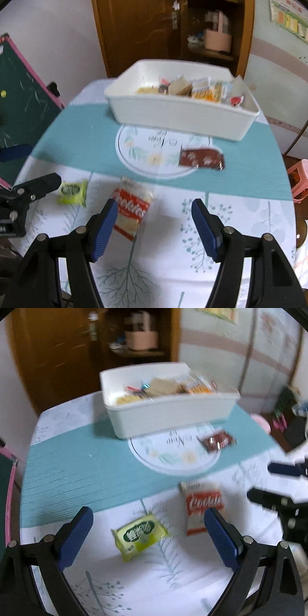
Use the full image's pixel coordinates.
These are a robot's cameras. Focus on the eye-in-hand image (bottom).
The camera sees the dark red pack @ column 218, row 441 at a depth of 0.28m.
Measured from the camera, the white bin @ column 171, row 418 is 0.29m away.
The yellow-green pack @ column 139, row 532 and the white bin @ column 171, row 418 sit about 0.22m from each other.
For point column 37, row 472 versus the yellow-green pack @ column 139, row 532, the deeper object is point column 37, row 472.
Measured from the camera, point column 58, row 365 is 0.93m away.
